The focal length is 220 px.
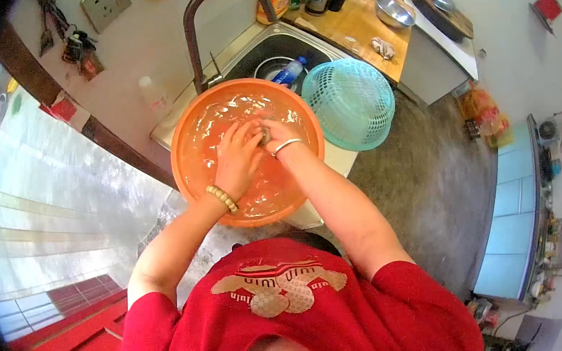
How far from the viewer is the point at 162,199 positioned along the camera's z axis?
1186 mm

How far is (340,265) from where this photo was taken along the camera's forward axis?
29.0cm

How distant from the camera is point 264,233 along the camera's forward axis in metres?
1.255

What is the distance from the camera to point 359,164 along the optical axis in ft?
4.899

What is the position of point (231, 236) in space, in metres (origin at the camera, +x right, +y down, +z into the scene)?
(-0.292, 0.352, 1.229)

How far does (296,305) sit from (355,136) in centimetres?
54.6

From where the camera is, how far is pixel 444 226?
55.82 inches

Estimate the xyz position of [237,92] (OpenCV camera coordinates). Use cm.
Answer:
(-11.9, -22.1, 54.9)

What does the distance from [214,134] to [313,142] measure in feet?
0.833

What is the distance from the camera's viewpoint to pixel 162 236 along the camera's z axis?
313mm

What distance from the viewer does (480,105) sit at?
1.635 meters

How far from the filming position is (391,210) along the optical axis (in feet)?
4.684

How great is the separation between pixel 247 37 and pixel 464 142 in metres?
2.236

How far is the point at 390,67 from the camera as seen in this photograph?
0.767 metres

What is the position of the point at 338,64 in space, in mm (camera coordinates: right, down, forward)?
(176, -354, 613)
